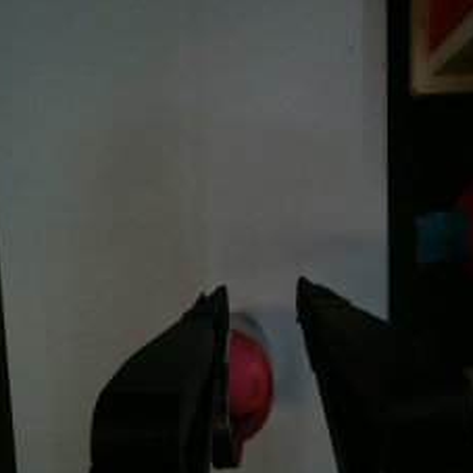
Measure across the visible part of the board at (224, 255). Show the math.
Actual span ≈ 24.5 cm
Opposite edges: (1, 255), (386, 255)
Apparent span = 386 - 1 = 385 px
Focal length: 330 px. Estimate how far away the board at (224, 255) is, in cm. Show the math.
Depth = focal length · actual span / apparent span = 330 · 24.5 / 385 = 21.0 cm
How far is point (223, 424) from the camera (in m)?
0.141
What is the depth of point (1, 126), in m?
0.204
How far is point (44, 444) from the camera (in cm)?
22.1
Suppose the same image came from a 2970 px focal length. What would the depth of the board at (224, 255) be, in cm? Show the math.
Depth = focal length · actual span / apparent span = 2970 · 24.5 / 385 = 189.0 cm
